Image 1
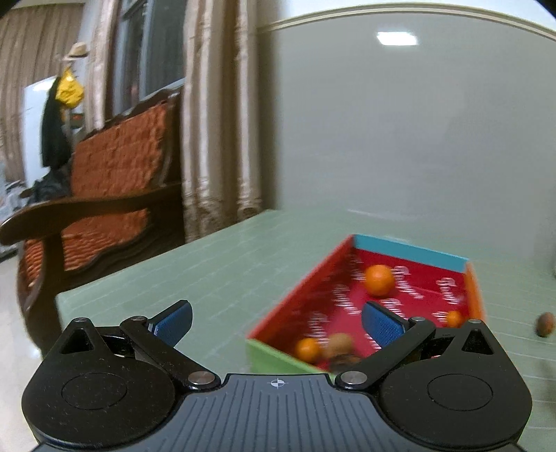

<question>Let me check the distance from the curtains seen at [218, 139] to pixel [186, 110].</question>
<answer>about 12.4 centimetres</answer>
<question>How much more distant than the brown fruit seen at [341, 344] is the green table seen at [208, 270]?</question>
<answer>about 16.8 centimetres</answer>
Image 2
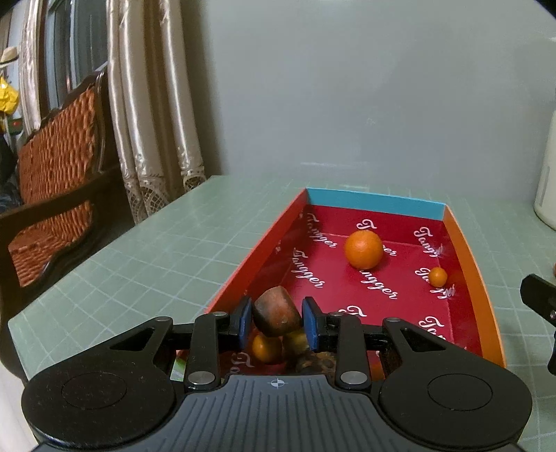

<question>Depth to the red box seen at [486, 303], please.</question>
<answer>about 12.1 centimetres</answer>
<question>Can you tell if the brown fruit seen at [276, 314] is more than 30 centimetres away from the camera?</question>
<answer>no</answer>
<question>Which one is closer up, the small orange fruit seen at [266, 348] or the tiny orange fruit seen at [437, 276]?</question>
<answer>the small orange fruit</answer>
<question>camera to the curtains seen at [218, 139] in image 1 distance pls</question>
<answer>about 62.0 centimetres</answer>
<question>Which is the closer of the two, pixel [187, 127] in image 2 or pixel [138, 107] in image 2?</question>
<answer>pixel [138, 107] in image 2</answer>
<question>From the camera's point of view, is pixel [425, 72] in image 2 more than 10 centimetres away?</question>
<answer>yes</answer>
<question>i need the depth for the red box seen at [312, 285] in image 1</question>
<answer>about 25.0 centimetres</answer>
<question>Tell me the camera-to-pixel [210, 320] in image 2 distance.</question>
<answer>about 9.4 centimetres</answer>
